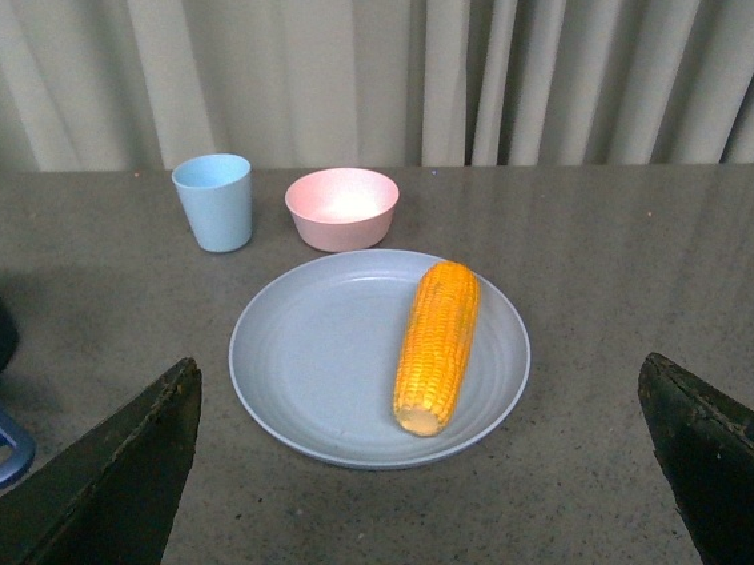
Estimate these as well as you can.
How far must the jaws travel forward to reach the level of the corn at (434, 343)? Tell me briefly.
Answer: Roughly 21.2 centimetres ahead of the tips.
What's the sideways correction so the jaws line up with the corn at (434, 343)? Tell me briefly.
Answer: From here, 3.3 centimetres right.
how much distance between gripper fingers and the plate at (308, 351)
Tell me briefly.
Answer: 33.4 centimetres from the fingertips.
